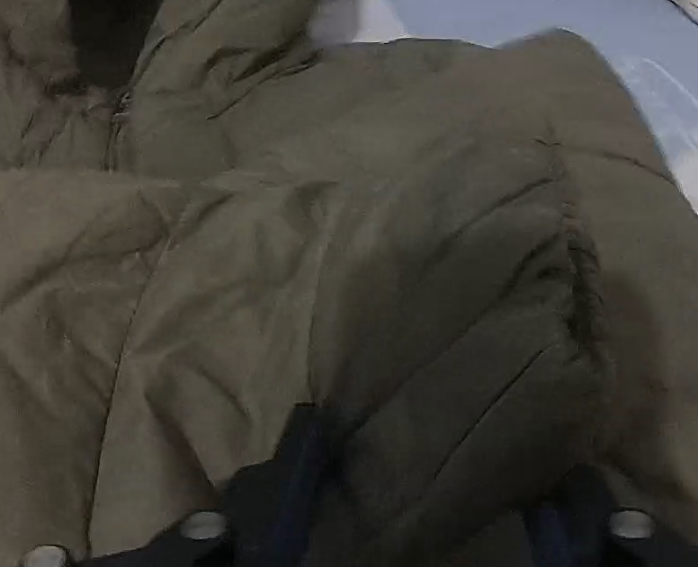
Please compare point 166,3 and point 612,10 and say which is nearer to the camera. point 166,3
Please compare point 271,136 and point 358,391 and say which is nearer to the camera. point 358,391
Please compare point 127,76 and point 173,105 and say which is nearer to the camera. point 173,105
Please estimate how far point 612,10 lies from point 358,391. approx. 47.4 cm
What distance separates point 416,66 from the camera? approx. 29.9 cm
